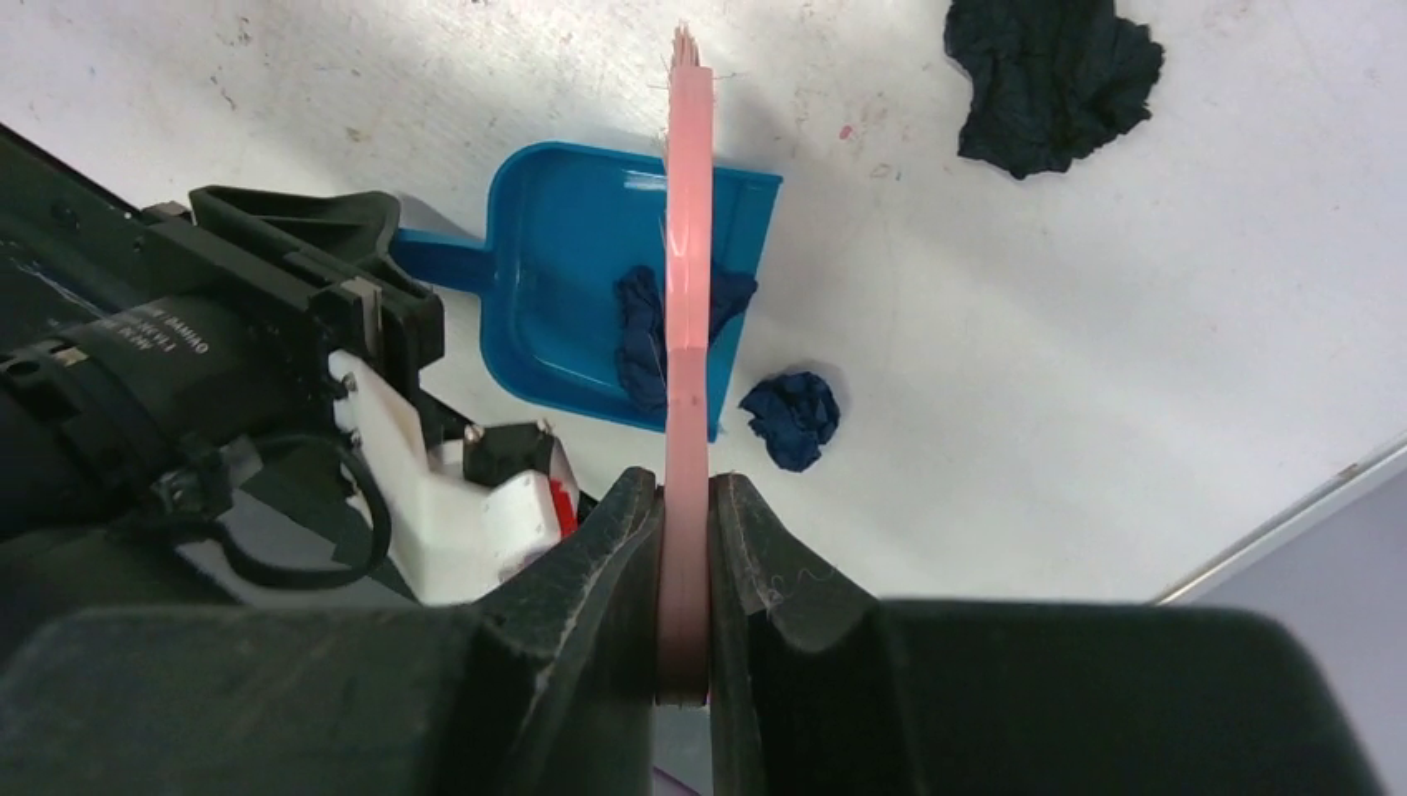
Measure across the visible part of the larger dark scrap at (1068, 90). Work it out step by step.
True span ≈ 5.6 cm
Edges: (973, 90), (1150, 90)
Span in pixels = 1150 - 973 = 177 px
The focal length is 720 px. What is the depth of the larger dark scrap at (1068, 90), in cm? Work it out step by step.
Depth = focal length * true span / span in pixels = 720 * 5.6 / 177 = 22.8 cm
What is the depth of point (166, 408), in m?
0.179
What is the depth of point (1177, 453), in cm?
31.4
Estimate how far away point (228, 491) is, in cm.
19.5
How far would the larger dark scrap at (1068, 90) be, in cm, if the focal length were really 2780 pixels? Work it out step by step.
Depth = focal length * true span / span in pixels = 2780 * 5.6 / 177 = 88.0 cm
